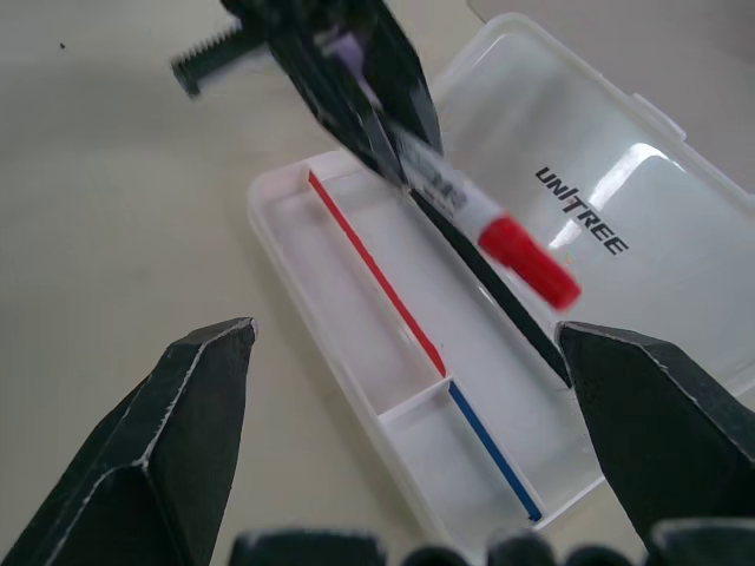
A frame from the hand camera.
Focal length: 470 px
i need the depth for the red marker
14.3 centimetres
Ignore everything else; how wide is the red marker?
1.3 centimetres
